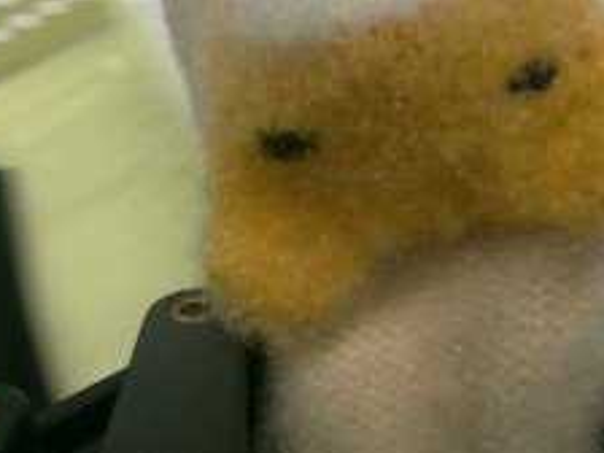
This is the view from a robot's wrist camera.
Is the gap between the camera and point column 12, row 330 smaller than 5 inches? no
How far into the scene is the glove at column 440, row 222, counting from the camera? 2.4 inches
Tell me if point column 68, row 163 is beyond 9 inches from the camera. yes
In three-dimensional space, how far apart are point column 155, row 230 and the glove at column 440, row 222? 8.5 inches
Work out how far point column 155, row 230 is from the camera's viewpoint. 10.3 inches
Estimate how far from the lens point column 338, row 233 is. 2.5 inches
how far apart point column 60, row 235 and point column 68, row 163 1.4 inches
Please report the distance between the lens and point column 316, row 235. 2.6 inches
